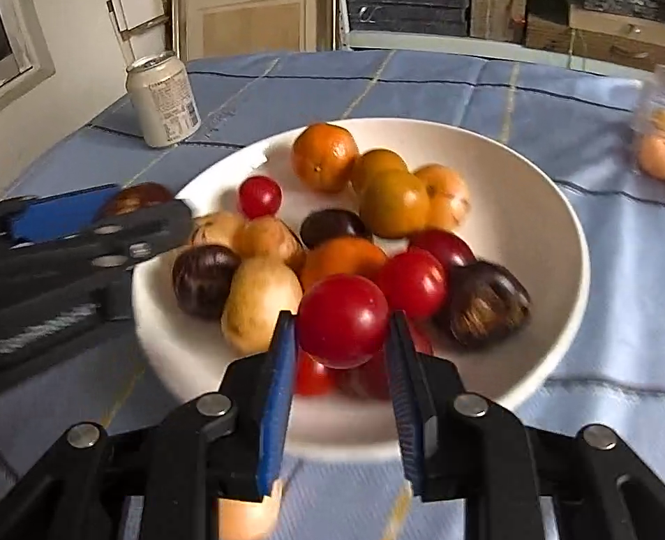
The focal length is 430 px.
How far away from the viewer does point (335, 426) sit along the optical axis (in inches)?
6.94

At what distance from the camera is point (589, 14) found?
2.743 ft

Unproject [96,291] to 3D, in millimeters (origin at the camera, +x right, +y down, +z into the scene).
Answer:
(-59, 7, 95)

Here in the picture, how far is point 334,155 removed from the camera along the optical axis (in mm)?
279

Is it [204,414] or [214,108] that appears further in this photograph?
[214,108]

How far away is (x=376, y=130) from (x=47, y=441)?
31.7 centimetres

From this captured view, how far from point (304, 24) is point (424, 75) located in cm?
87.3

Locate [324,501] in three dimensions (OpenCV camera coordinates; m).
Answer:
(-0.004, 0.103, 0.171)

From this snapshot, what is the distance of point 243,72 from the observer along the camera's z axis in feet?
1.734

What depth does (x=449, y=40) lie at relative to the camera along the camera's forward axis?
3.632 ft

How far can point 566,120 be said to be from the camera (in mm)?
349

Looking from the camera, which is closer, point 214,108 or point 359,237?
point 359,237

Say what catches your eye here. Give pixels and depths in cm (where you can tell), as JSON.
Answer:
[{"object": "red cherry tomato", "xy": [342, 319]}, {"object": "blurry fruit", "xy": [248, 520], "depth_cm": 14.7}]

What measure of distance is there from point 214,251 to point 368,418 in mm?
113

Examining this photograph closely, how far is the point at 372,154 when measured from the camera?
270 millimetres

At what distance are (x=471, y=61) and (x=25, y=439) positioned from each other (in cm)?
56.5

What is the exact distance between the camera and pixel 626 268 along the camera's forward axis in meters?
0.226

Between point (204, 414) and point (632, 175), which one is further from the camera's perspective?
point (632, 175)
